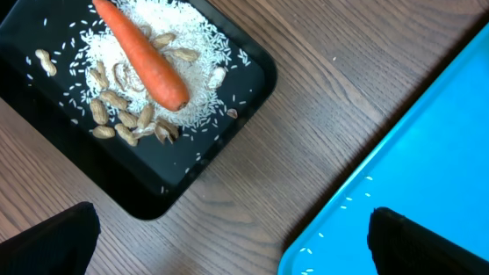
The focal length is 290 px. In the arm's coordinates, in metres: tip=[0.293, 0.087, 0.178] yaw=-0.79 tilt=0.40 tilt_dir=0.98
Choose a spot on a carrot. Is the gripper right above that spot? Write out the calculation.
Carrot: at (166, 87)
Spot straight below the gripper: (249, 141)
Error right in the image: about -0.069 m
Error up in the image: about 0.050 m
Image right, in the arm's axes = (cos(yaw), sin(yaw)) = (cos(-0.79), sin(-0.79)) = (0.704, -0.710)
Image up, in the arm's axes = (-sin(yaw), cos(yaw)) = (0.710, 0.704)
Move = error right * image right + error up * image up = -0.069 * (0.704, -0.710) + 0.050 * (0.710, 0.704) = (-0.013, 0.084) m
New position = tip + move = (0.293, 0.087) + (-0.013, 0.084) = (0.280, 0.171) m
Length of the move = sqrt((-0.013)^2 + 0.084^2) = 0.085 m
Lined up (within 0.02 m)? 0.085 >= 0.02, so no
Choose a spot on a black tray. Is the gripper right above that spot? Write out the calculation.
Black tray: at (0, 32)
Spot straight below the gripper: (249, 141)
Error right in the image: about -0.256 m
Error up in the image: about 0.108 m
Image right, in the arm's axes = (cos(yaw), sin(yaw)) = (cos(-0.79), sin(-0.79)) = (0.704, -0.710)
Image up, in the arm's axes = (-sin(yaw), cos(yaw)) = (0.710, 0.704)
Move = error right * image right + error up * image up = -0.256 * (0.704, -0.710) + 0.108 * (0.710, 0.704) = (-0.104, 0.258) m
New position = tip + move = (0.293, 0.087) + (-0.104, 0.258) = (0.189, 0.345) m
Length of the move = sqrt((-0.104)^2 + 0.258^2) = 0.278 m
Lined up (within 0.02 m)? 0.278 >= 0.02, so no
